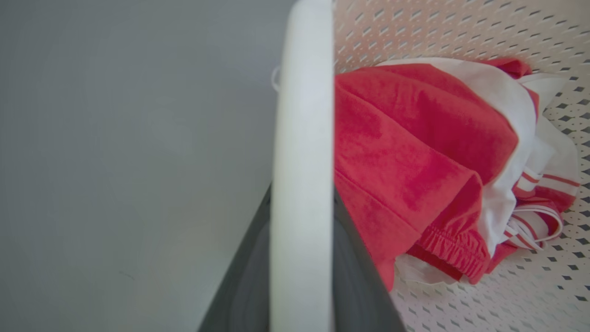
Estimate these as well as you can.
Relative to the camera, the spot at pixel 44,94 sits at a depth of 0.19 metres.
